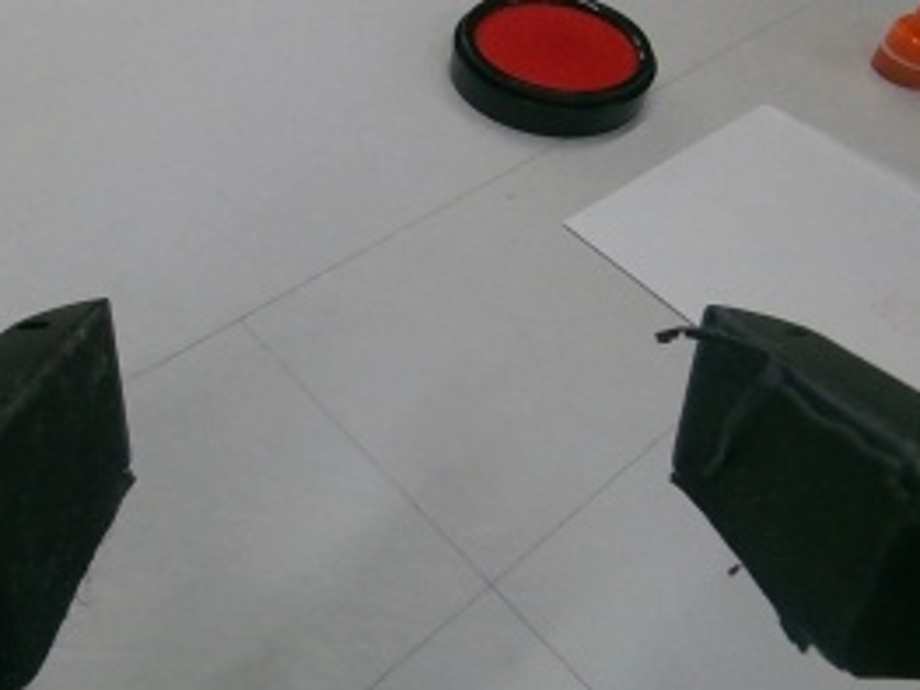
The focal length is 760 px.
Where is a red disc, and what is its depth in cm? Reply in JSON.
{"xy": [547, 43], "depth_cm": 25.8}
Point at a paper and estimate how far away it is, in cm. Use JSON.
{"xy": [767, 225], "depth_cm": 23.1}
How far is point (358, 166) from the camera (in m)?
0.235
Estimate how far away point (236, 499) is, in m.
0.169
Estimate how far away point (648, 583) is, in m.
0.164
